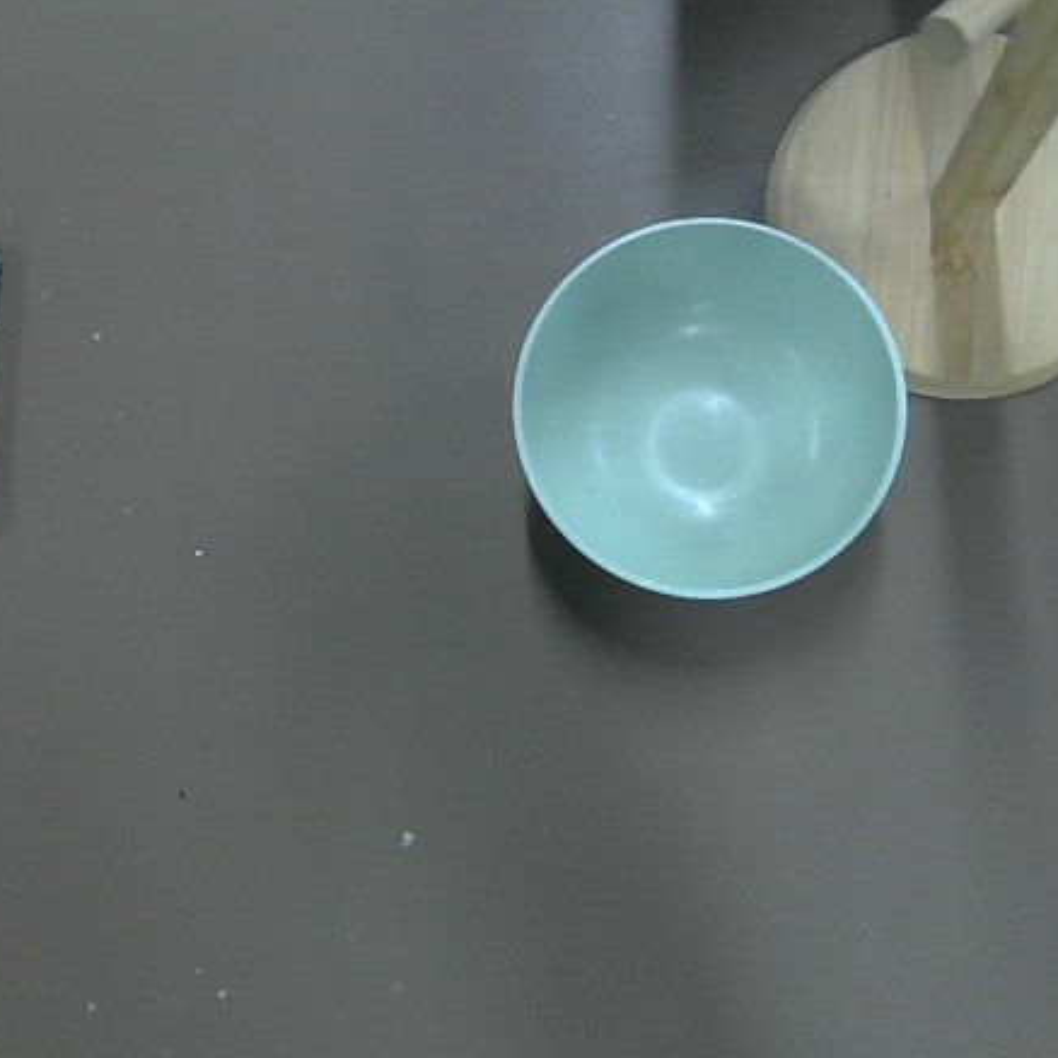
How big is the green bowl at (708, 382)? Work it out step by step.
True size ≈ 13.4 cm
Opposite edges: (513, 408), (904, 408)
Size in the image = 904 − 513 = 391 px
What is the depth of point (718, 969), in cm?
40.3
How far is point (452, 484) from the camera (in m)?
0.441
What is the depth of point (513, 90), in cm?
47.0
